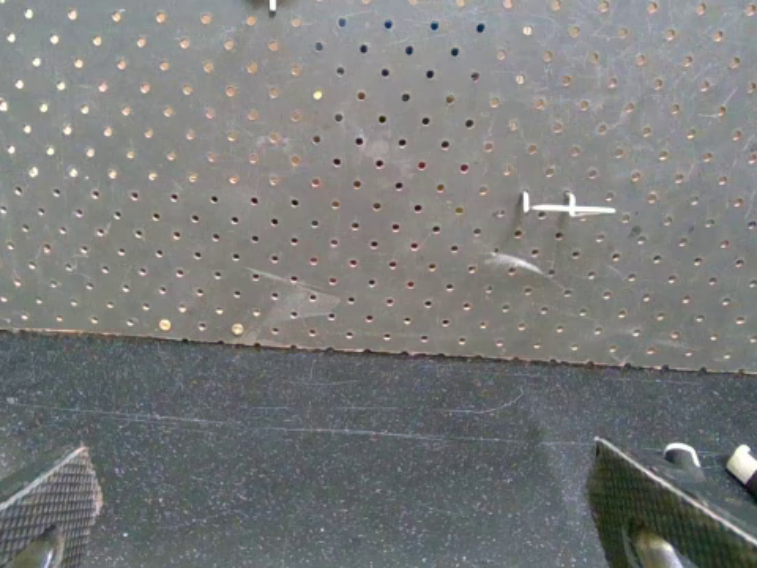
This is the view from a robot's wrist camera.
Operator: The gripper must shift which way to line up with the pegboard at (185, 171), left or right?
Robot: left
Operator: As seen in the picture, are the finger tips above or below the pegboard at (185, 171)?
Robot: below
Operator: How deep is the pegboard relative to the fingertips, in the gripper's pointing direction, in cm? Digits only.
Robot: 24.5
